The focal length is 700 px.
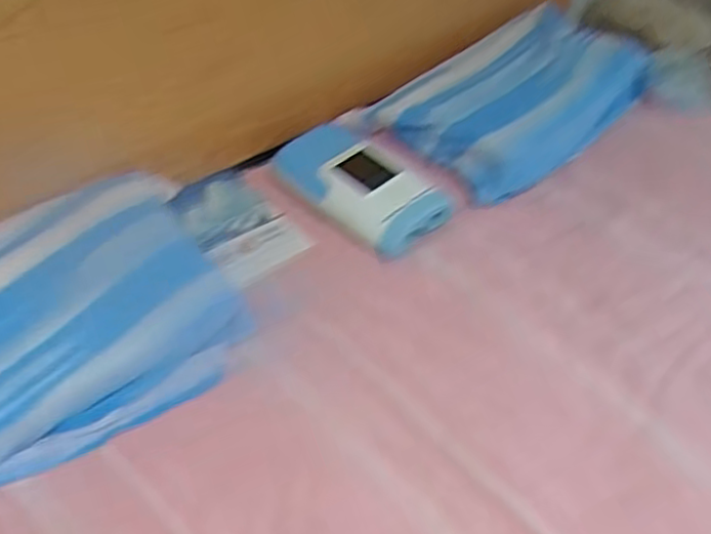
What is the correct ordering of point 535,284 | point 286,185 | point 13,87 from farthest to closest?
1. point 286,185
2. point 535,284
3. point 13,87

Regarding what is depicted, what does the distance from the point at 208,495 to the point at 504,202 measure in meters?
0.671

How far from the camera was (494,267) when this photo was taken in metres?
1.066

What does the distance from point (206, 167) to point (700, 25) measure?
1502 mm

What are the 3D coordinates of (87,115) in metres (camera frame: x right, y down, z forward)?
(-0.377, -0.213, 0.987)

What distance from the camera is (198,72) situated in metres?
1.079

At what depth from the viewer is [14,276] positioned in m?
0.898

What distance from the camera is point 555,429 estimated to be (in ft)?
2.864

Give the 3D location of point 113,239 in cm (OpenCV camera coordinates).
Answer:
(-32.7, -3.7, 94.4)

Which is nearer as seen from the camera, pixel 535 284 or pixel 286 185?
pixel 535 284

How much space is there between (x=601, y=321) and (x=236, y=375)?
52.9 cm

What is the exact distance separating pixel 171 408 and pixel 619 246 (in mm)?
737

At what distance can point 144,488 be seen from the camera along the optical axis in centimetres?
79.6

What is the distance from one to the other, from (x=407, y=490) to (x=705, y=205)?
0.757 m

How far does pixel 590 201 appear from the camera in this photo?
1188 millimetres

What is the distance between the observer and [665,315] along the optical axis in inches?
40.30

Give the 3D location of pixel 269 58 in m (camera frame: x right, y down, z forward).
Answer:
(-0.139, -0.338, 1.136)

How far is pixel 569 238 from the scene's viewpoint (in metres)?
1.142

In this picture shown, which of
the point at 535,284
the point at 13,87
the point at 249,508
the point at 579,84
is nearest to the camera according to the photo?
the point at 249,508

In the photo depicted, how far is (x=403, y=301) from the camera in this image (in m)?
1.007

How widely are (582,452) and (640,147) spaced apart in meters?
0.665

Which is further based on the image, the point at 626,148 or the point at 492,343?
the point at 626,148

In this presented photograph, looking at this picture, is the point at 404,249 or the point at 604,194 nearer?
the point at 404,249
